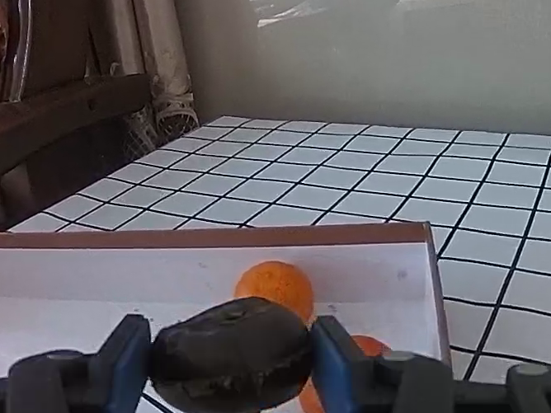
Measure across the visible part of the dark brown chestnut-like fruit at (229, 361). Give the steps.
Physical size ≈ 3.3 cm
Edges: (170, 405), (295, 315)
Size in the image = √((295 - 170)² + (405 - 315)²) = 154 px
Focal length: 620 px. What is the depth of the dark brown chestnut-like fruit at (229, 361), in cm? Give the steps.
Depth = focal length × physical size / size in the image = 620 × 3.3 / 154 = 13.3 cm
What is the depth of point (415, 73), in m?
0.593
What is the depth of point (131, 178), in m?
0.560
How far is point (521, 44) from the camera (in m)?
0.517
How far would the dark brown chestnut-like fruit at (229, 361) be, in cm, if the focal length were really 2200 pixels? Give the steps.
Depth = focal length × physical size / size in the image = 2200 × 3.3 / 154 = 47.1 cm
